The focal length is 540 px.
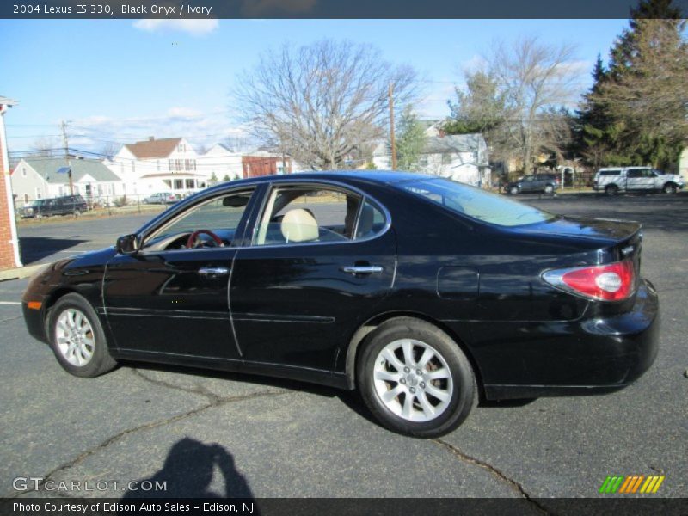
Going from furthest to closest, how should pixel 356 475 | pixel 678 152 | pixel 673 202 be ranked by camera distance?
pixel 678 152, pixel 673 202, pixel 356 475

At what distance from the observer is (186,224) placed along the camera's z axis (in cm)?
545

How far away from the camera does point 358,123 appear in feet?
155

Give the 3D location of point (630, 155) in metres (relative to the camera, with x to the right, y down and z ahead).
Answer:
(25.81, -9.25, 48.53)

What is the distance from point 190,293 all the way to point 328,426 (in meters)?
1.38

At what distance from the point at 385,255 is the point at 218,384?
1.93 meters

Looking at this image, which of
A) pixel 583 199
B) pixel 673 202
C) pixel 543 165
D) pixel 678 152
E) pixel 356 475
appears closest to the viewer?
pixel 356 475

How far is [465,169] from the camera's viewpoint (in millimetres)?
61938

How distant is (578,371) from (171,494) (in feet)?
7.43

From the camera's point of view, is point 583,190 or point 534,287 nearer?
point 534,287

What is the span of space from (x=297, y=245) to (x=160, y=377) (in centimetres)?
191

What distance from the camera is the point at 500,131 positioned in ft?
201

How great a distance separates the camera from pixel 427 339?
3158mm

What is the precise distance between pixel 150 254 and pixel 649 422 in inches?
144

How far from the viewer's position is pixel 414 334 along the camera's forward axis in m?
3.18

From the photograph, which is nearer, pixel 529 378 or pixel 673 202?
pixel 529 378

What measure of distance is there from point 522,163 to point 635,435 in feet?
206

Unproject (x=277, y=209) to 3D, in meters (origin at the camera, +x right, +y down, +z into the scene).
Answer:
(-0.49, -0.36, 4.00)

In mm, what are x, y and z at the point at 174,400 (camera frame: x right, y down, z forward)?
(-1274, 1068, 4047)

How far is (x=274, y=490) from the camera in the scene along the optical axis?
111 inches

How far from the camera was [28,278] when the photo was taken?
11.6m

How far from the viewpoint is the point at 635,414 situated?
3.40 meters

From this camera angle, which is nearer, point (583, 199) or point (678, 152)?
point (583, 199)
